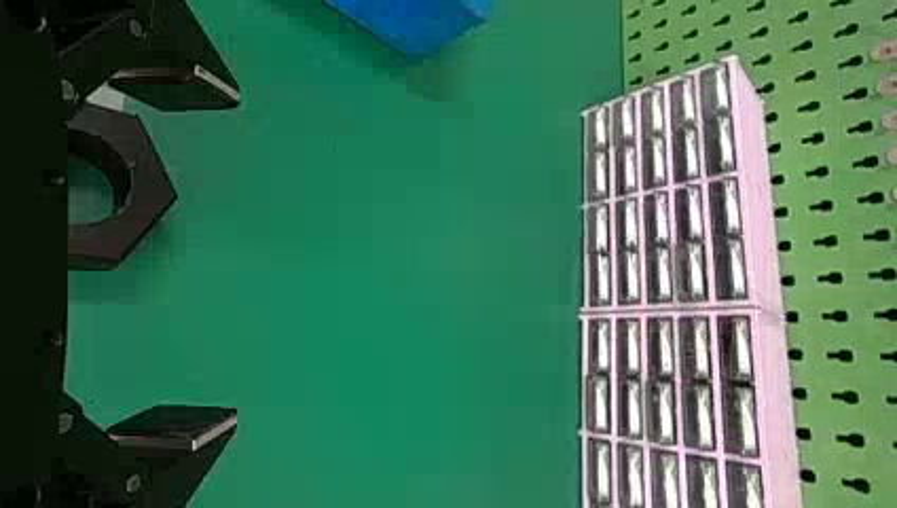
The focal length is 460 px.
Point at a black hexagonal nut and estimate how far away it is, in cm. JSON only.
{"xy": [111, 142], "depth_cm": 24.7}
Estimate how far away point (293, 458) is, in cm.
35.1
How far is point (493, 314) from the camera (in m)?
0.537
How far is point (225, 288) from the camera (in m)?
0.330
